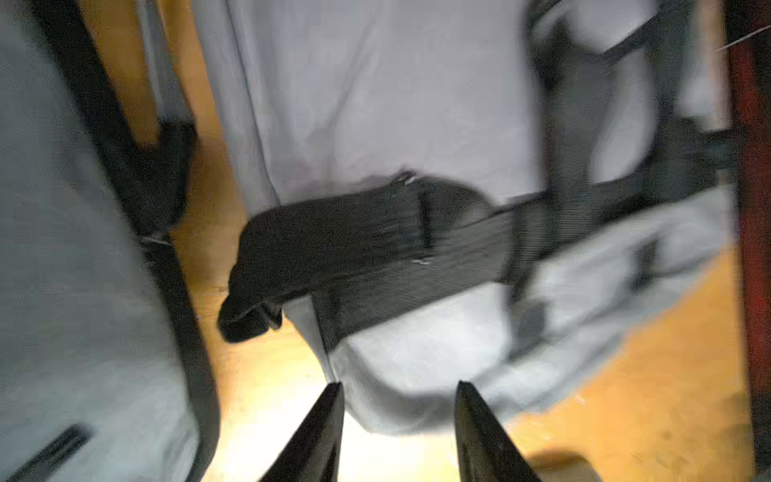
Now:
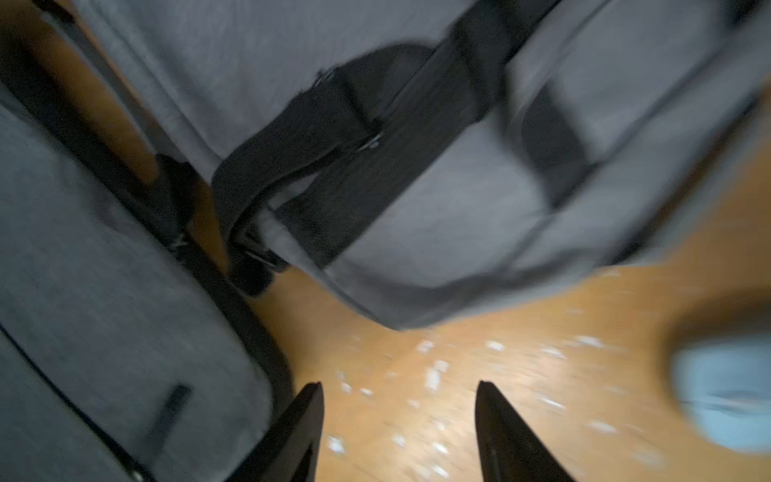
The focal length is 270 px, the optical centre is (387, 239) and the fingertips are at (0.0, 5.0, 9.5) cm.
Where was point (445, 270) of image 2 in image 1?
[423, 385]
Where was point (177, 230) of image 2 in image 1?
[164, 227]
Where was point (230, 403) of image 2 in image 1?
[137, 458]
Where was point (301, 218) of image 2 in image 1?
[330, 295]
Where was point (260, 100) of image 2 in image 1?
[340, 157]
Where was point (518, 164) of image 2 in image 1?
[507, 324]
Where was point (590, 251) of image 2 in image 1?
[517, 404]
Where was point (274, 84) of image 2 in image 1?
[360, 151]
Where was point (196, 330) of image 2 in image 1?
[136, 363]
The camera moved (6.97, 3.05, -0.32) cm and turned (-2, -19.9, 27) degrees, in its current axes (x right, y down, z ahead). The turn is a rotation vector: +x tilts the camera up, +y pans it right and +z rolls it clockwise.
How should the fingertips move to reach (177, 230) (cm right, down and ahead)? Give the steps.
Same point in image 1: (164, 227)
Lens distortion: small
With the camera's turn undone = (164, 227) rotated by (2, 19.9, -27) degrees = (301, 286)
Shift in x = 301 - 177 = 124 px
Pixels from centre = 301 - 387 = -86 px
Depth = (focal length * move right - pixels from centre * move ahead) / shift = (270 * 6.97 - (-86) * (-0.32)) / 124 = (1881.9 - 27.52) / 124 = 1854.38 / 124 = 15.0 cm
Right of the camera = (x - centre x) * depth / focal length = (177 - 387) * 15.0 / 270 = -11.7 cm
Down from the camera = (y - centre y) * depth / focal length = (230 - 239) * 15.0 / 270 = -0.5 cm
From the fingertips = (right, down, depth) - fingertips = (-11.7, -0.5, 15.0) - (0.0, 5.0, 9.5) = (-11.7, -5.5, 5.5) cm
If I closed now, would that point be between the fingertips? no
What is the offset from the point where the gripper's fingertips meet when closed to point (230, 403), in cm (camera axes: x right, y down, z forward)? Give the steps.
Same point in image 1: (137, 458)
Lens distortion: small
With the camera's turn undone = (137, 458) rotated by (2, 19.9, -27) degrees = (368, 465)
Shift in x = 368 - 230 = 138 px
Pixels from centre = 368 - 387 = -19 px
Depth = (focal length * move right - pixels from centre * move ahead) / shift = (270 * 6.97 - (-19) * (-0.32)) / 138 = (1881.9 - 6.08) / 138 = 1875.82 / 138 = 13.6 cm
Right of the camera: about -7.9 cm
Down from the camera: about 7.8 cm
From the fingertips = (right, down, depth) - fingertips = (-7.9, 7.8, 13.6) - (0.0, 5.0, 9.5) = (-7.9, 2.8, 4.1) cm
If I closed now, would that point be between the fingertips? no
